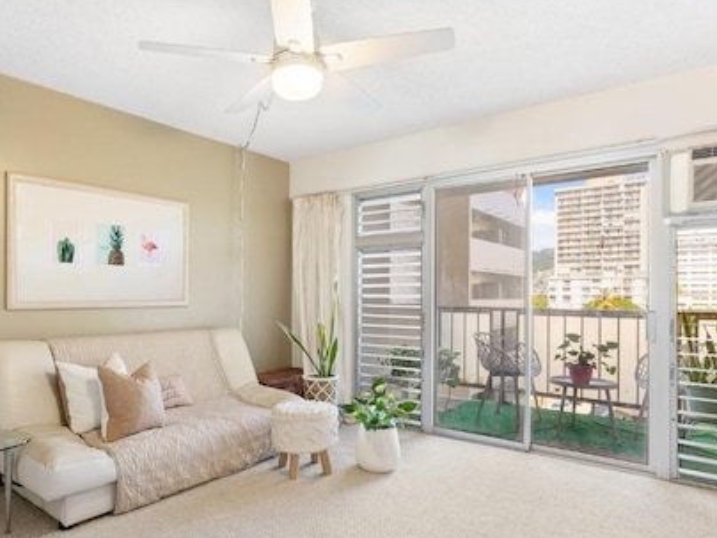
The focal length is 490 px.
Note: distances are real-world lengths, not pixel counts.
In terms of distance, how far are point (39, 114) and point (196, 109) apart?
1.05 m

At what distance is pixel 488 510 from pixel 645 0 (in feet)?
8.73

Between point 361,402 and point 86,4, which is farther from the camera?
point 361,402

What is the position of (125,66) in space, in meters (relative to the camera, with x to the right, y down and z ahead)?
(-1.42, -1.22, 2.87)

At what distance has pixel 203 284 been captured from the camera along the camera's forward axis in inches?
164

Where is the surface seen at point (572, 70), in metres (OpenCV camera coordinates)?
(1.28, -1.20, 3.27)

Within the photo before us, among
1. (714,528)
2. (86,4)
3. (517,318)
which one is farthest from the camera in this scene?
(517,318)

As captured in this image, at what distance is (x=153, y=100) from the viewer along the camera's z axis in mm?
3382

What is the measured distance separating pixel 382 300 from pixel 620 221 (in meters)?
1.97

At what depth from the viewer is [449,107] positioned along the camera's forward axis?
3.79 metres

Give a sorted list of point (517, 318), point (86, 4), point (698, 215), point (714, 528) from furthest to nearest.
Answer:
point (517, 318), point (698, 215), point (714, 528), point (86, 4)

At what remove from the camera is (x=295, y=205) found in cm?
496

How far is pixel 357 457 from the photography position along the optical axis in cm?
331

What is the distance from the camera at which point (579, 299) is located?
3.95 meters

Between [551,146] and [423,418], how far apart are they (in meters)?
2.39

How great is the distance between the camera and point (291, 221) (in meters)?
5.10

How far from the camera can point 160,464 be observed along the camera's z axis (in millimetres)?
2582

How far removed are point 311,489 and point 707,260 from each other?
9.30 ft

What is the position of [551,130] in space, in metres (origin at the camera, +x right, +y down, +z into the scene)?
(1.35, -0.98, 3.80)

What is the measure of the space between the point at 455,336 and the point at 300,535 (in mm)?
2462

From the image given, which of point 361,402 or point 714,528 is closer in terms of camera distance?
point 714,528

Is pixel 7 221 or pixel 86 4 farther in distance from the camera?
pixel 7 221

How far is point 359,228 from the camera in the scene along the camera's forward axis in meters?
4.77
